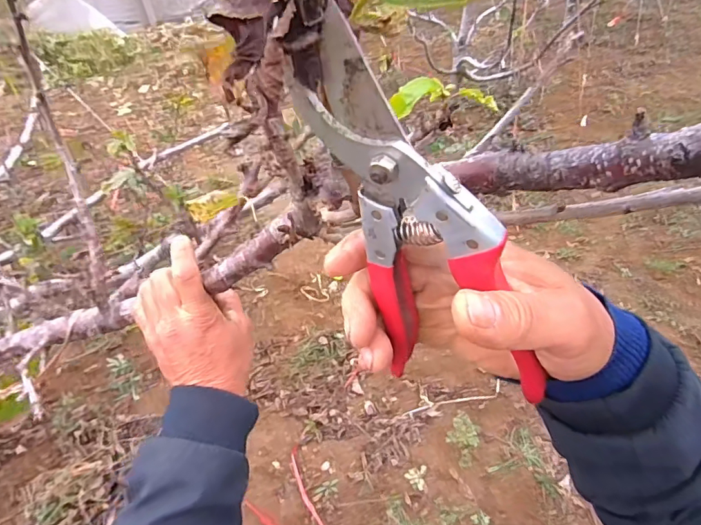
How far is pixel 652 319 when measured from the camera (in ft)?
7.073

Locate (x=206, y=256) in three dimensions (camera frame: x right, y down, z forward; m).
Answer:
(-0.162, -0.008, 0.570)

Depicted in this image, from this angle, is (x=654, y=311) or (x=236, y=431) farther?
(x=654, y=311)

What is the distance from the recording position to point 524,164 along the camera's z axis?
241 millimetres

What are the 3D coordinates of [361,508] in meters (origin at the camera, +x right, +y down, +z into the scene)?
(0.041, 0.811, 1.607)

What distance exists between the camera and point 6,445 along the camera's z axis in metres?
1.968

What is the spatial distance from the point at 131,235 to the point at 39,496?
0.931m

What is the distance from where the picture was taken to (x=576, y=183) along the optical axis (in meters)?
0.213

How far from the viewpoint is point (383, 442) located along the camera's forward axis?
69.50 inches

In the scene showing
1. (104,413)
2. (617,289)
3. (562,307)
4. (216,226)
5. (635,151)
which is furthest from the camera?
(617,289)

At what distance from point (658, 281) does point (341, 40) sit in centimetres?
275.7

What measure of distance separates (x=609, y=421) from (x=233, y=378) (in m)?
0.315

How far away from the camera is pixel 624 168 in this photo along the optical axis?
7.24 inches

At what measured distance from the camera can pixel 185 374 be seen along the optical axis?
1.452ft

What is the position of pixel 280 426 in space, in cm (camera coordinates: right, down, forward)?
(-26.1, 63.2, 190.3)

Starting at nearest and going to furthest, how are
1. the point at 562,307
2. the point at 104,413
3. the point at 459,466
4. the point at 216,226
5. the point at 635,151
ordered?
the point at 635,151 < the point at 562,307 < the point at 216,226 < the point at 459,466 < the point at 104,413

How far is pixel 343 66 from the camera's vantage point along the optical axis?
17.6cm

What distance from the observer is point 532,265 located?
8.68 inches

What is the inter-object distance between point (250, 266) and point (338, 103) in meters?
0.233

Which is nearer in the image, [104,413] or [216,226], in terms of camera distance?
[216,226]

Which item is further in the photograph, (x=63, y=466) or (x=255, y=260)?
(x=63, y=466)

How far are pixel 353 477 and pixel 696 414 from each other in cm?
154.8

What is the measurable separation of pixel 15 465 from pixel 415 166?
228.7 centimetres
